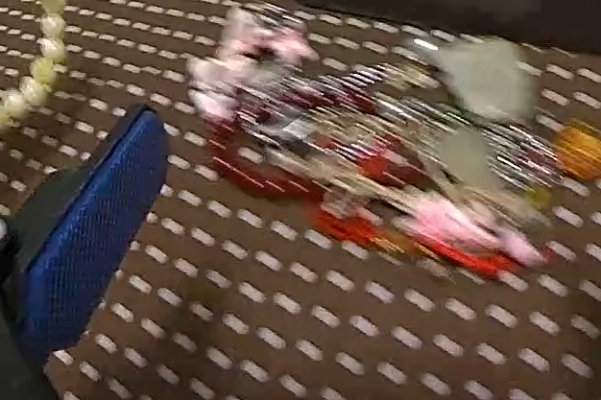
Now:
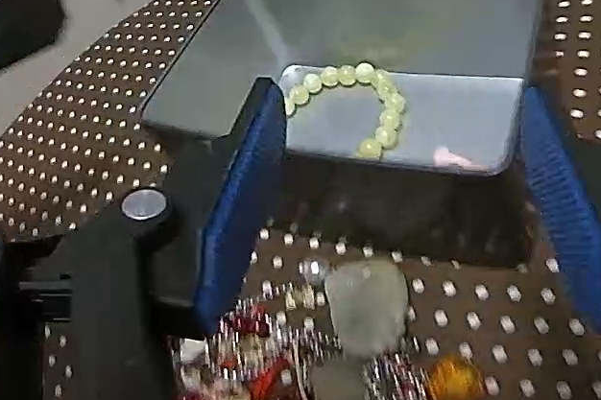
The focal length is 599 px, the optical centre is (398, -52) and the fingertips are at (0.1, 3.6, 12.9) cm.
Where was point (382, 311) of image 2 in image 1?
[506, 80]
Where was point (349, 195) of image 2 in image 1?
out of view
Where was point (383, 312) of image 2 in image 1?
[507, 82]
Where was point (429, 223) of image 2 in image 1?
[539, 3]
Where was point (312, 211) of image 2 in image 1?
out of view
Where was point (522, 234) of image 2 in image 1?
out of view
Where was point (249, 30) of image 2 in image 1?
out of view
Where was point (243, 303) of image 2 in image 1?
[338, 85]
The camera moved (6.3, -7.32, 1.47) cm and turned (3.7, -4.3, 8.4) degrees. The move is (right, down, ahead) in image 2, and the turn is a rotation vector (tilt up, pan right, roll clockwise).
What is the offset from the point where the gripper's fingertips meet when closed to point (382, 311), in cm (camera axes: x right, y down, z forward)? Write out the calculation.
Match in image 1: (506, 80)
Lens distortion: too large to triangulate
Estimated depth ≈ 17.6 cm
Right of the camera ≈ -0.5 cm
Down from the camera ≈ 12.3 cm
From the fingertips = (right, down, depth) − fingertips = (-0.5, 12.3, 17.6) − (0.1, 3.6, 12.9) = (-0.6, 8.7, 4.7) cm
Between the fingers? no
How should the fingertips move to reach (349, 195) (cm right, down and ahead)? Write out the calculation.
Match in image 1: out of view, so can't triangulate
Estimated depth ≈ 18.3 cm
Right of the camera ≈ -1.6 cm
Down from the camera ≈ 8.0 cm
From the fingertips = (right, down, depth) − fingertips = (-1.6, 8.0, 18.3) − (0.1, 3.6, 12.9) = (-1.7, 4.4, 5.4) cm
Between the fingers? no
